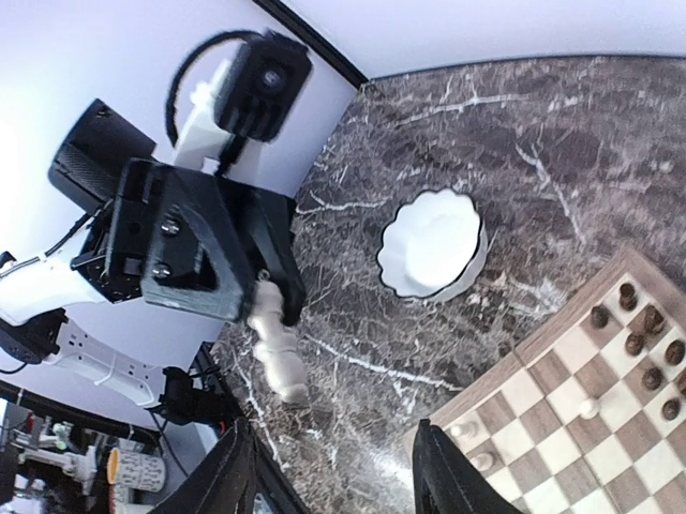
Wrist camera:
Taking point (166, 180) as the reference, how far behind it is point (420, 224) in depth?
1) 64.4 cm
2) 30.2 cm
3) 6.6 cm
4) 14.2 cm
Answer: 2
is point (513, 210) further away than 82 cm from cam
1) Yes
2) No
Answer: 2
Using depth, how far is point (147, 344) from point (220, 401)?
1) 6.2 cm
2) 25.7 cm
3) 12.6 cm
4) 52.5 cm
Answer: 2
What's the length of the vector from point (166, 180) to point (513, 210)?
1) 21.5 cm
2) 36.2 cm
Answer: 2
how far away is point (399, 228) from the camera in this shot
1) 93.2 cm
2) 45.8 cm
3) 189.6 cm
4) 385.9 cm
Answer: 2
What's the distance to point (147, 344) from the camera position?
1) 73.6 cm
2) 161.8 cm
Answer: 1
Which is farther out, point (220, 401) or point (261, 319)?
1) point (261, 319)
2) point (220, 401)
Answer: 2
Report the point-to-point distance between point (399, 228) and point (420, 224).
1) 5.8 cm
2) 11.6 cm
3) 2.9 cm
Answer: 3
